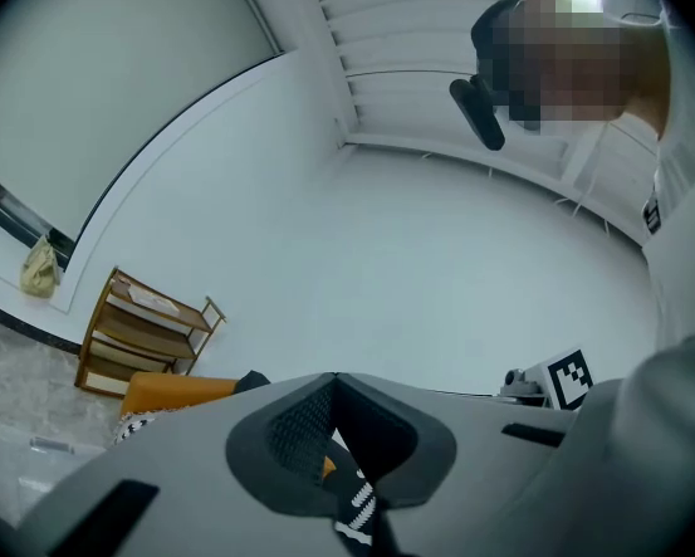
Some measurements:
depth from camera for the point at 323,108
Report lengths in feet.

4.5 feet

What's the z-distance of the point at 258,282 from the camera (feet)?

4.4 feet

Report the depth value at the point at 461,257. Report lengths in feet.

3.4 feet

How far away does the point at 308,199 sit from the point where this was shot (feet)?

5.3 feet

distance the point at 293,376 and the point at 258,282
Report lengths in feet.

2.4 feet

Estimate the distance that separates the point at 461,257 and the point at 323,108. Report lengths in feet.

5.6 feet

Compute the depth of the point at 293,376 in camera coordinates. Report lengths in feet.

3.2 feet

